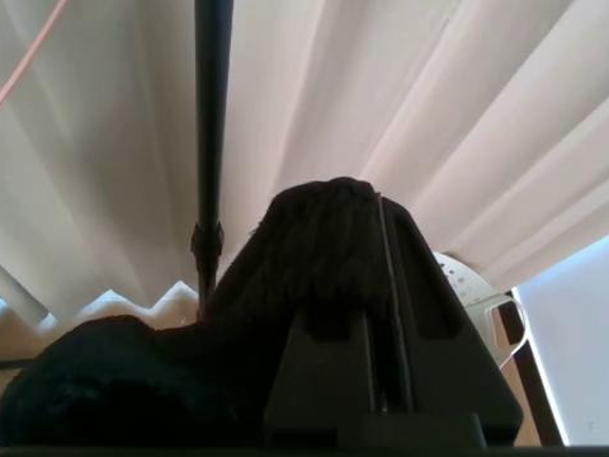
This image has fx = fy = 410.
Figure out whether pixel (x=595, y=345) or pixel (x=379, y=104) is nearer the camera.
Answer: I'd say pixel (x=379, y=104).
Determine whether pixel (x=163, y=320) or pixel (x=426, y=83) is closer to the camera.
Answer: Pixel (x=426, y=83) is nearer.
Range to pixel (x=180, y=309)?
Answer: The depth is 1.201 m.
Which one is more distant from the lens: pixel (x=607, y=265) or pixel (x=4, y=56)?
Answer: Pixel (x=607, y=265) is the farther one.
